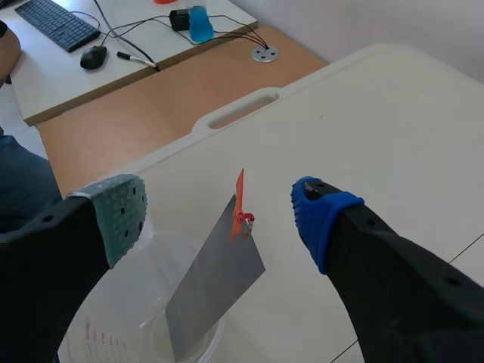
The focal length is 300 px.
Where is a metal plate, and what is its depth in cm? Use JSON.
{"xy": [261, 54], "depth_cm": 80.0}
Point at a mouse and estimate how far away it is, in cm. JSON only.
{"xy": [93, 57], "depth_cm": 79.8}
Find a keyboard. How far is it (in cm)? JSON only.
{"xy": [61, 26], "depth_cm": 91.8}
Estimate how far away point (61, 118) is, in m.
0.72
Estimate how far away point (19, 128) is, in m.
1.41
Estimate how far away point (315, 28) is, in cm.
74.1
